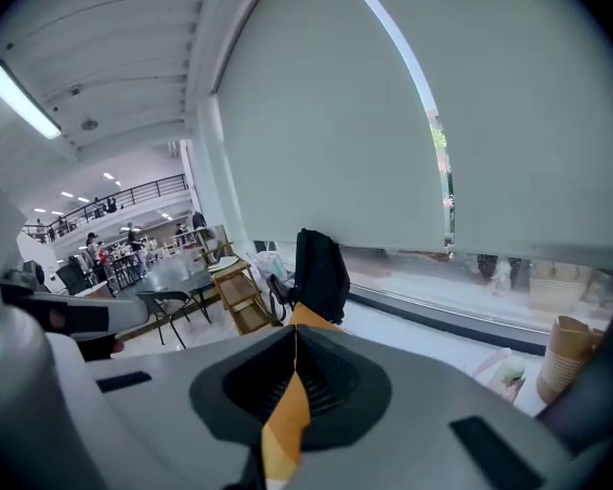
Does the spot at pixel (328, 111) or the spot at pixel (355, 316) sit farther from the camera?
Answer: the spot at pixel (355, 316)
In this picture, how far from the camera is the spot at pixel (352, 149) (cm)? Say it as you would aloud.
Answer: fifty-eight centimetres
how much deeper in the frame is the spot at pixel (178, 124) than the spot at pixel (232, 290)
Use cm. Say it as you would aloud.
Answer: fifty-five centimetres
How far are the spot at pixel (232, 290) and the spot at pixel (178, 124) from each other (cm)? Say it as you would aloud.
Answer: two hundred seventy-three centimetres
How far away from the viewer does the spot at pixel (232, 268) sit (cm)? Say it as you would aloud.
Answer: one hundred seven centimetres
